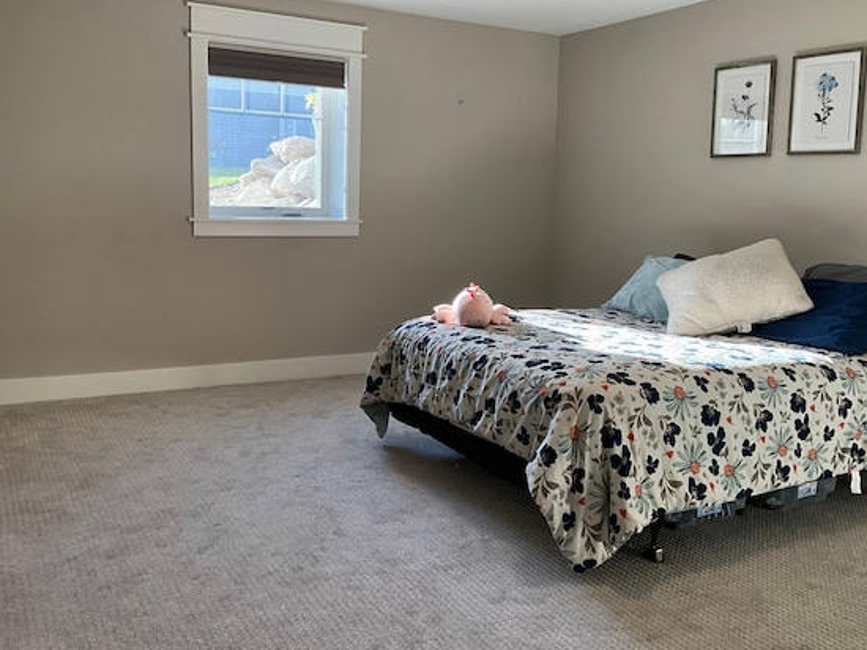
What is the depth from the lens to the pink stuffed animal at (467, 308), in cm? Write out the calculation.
Opposite edges: (432, 311), (510, 311)
Physical size parallel to the image plane ≈ 34.5 cm
Size in the image = 510 - 432 = 78 px
Focal length ≈ 790 px
Depth = focal length × physical size / size in the image = 790 × 34.5 / 78 = 349.4 cm
